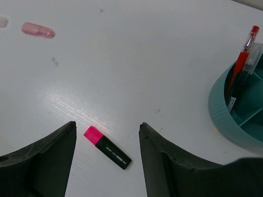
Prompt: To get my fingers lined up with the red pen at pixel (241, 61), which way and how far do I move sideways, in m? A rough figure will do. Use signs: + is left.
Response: -0.19

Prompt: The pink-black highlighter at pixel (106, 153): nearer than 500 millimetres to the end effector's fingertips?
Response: Yep

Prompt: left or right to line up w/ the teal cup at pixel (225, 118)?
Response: right

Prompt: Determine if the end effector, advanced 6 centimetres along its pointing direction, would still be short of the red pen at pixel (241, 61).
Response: Yep

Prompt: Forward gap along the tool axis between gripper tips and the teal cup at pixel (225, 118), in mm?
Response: 84

